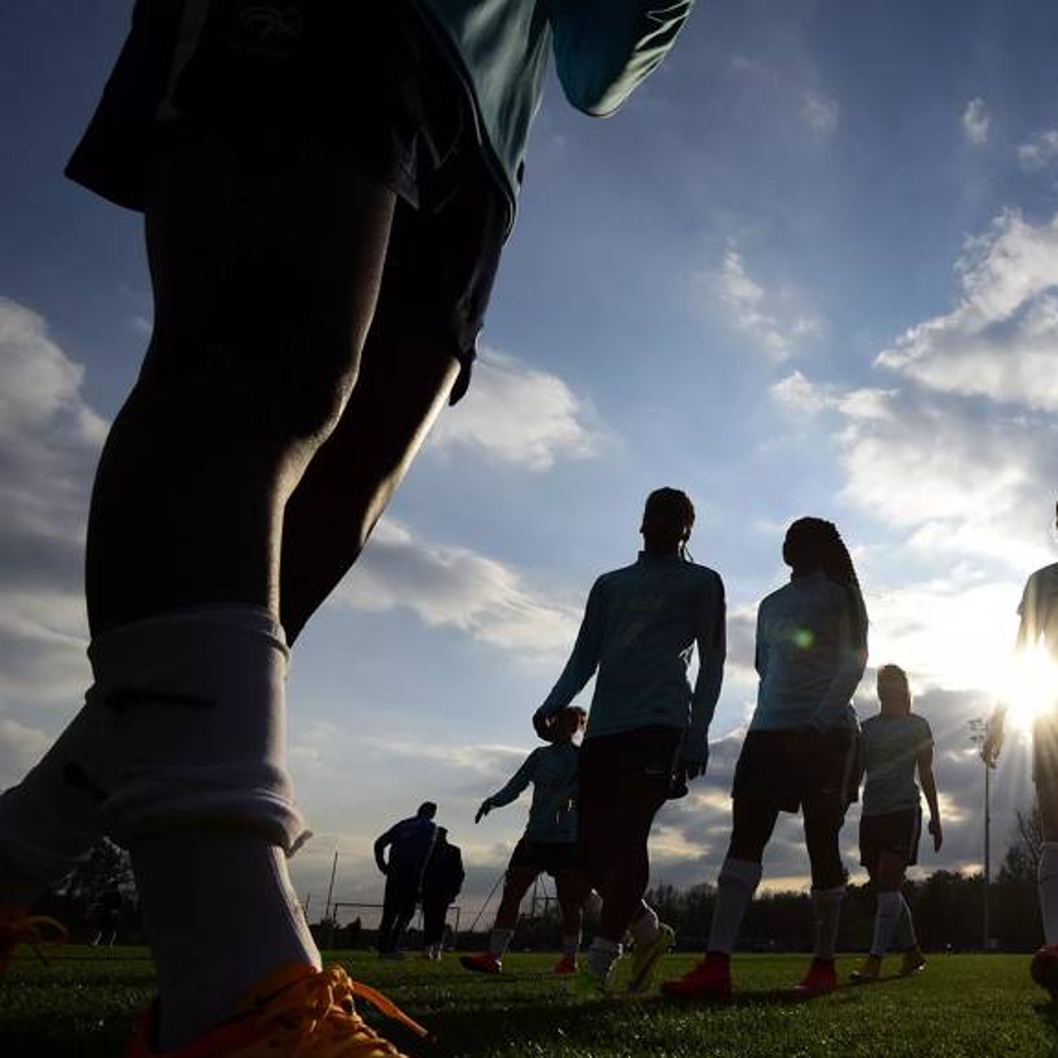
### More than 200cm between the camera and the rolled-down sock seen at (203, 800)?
No.

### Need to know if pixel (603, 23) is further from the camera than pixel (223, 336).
Yes.

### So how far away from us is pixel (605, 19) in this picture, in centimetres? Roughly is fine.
140cm.

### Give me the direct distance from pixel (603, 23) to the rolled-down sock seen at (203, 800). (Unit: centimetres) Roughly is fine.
83cm.

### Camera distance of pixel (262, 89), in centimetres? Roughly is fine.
108cm.

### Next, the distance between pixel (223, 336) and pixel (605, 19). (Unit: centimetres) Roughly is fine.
54cm.

